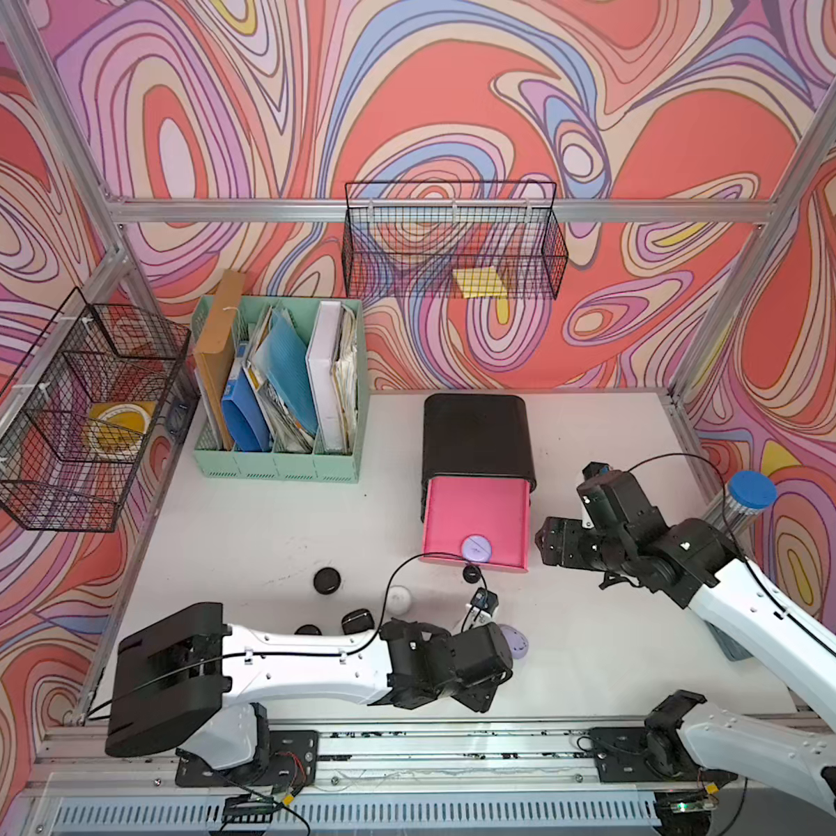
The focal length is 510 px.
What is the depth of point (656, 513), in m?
0.582
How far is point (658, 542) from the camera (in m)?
0.537
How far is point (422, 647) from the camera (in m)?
0.579
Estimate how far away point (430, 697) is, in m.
0.562
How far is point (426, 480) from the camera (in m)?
0.878
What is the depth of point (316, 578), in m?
0.918
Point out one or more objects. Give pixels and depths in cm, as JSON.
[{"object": "white binder", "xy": [329, 428], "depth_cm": 104.7}, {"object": "blue folder", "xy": [246, 423], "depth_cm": 95.1}, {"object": "green file organizer box", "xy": [297, 412], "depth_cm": 99.9}]
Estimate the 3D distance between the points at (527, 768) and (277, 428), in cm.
73.3
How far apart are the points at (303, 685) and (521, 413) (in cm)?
64.7
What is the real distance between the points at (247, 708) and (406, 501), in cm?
57.8
